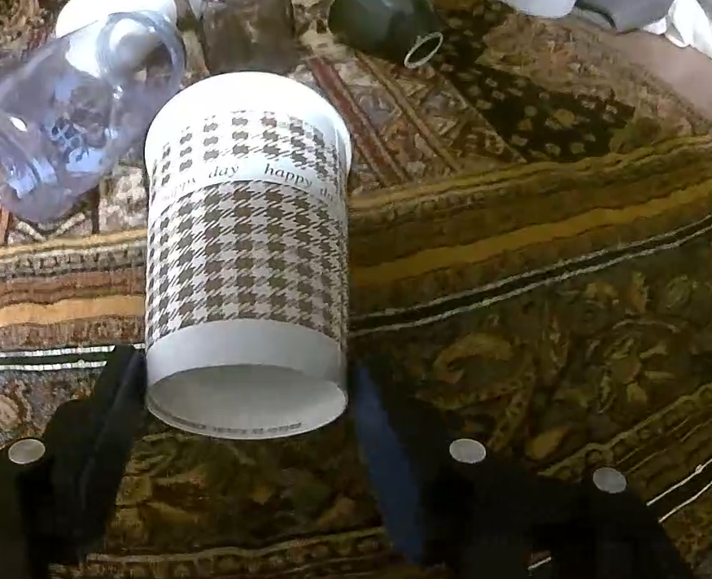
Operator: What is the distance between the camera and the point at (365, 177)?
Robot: It's 227 mm away.
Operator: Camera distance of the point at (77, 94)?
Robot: Close to 179 mm.
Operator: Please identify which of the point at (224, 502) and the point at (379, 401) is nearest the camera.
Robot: Closer: the point at (379, 401)
